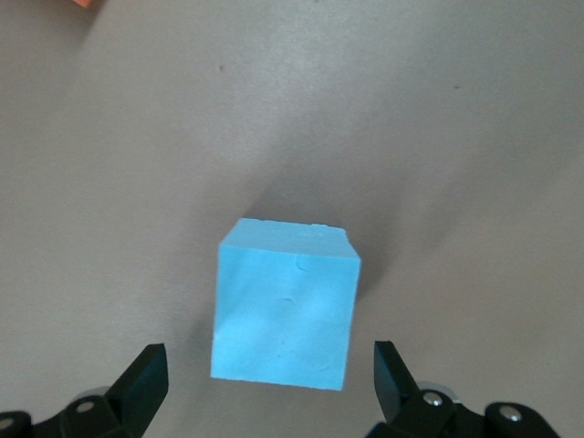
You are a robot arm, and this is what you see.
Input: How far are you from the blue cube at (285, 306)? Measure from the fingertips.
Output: Close to 26 millimeters.
